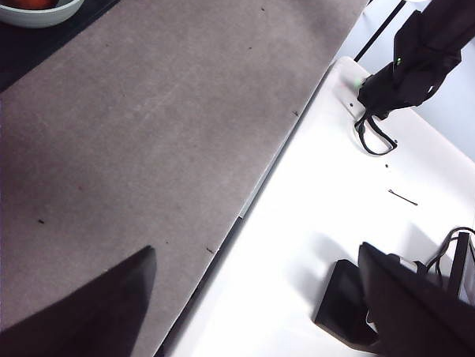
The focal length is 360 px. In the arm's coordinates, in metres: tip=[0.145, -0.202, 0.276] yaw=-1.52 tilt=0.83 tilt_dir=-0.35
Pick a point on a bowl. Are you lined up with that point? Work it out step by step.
Bowl: pixel (55, 5)
Spot straight below the gripper: (156, 294)
Offset right in the picture ≈ -0.131 m
Offset up in the picture ≈ 0.267 m
Picture right, in the arm's axes = (cos(yaw), sin(yaw)) = (cos(-1.52), sin(-1.52)) = (0.051, -0.999)
Picture up, in the arm's axes = (-sin(yaw), cos(yaw)) = (0.999, 0.051)
Move = offset right × picture right + offset up × picture up = -0.131 × (0.051, -0.999) + 0.267 × (0.999, 0.051) = (0.260, 0.144) m
Goal = tip + move = (0.145, -0.202) + (0.260, 0.144) = (0.405, -0.058) m
Distance to move = √(0.260² + 0.144²) = 0.297 m
Lined up (within 0.02 m)? 0.297 ≥ 0.02, so no
